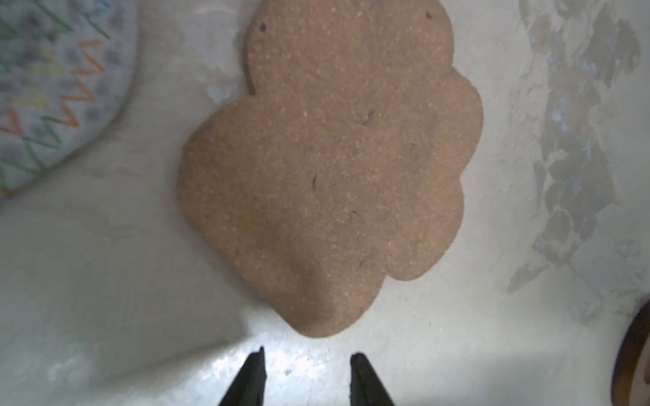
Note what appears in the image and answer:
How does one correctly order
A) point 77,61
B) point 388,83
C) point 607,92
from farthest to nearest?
point 607,92, point 388,83, point 77,61

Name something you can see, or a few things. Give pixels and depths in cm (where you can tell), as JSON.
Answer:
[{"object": "pale grey woven coaster", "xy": [4, 73], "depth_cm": 6.1}, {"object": "wooden disc", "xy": [648, 359]}, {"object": "cork flower coaster", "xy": [325, 151], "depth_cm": 10.2}]

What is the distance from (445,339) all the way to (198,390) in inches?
4.78

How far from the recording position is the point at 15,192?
0.07m

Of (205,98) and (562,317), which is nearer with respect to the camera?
(205,98)

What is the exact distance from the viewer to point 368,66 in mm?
106

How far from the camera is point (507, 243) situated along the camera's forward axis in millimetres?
165

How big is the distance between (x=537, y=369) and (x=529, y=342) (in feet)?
0.09

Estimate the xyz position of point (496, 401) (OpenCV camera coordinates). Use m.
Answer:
(0.106, 0.116, 0.183)

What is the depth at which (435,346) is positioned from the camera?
151mm

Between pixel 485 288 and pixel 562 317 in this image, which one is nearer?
pixel 485 288

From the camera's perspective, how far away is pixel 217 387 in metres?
0.10

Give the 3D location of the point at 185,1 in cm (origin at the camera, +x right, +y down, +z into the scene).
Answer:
(-4.1, -5.5, 8.1)

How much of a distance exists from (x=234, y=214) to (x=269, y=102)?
0.04 m

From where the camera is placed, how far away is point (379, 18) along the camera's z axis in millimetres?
105

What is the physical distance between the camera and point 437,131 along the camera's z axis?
0.407ft

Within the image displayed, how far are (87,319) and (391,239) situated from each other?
4.25 inches

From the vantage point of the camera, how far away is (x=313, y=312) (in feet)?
0.36
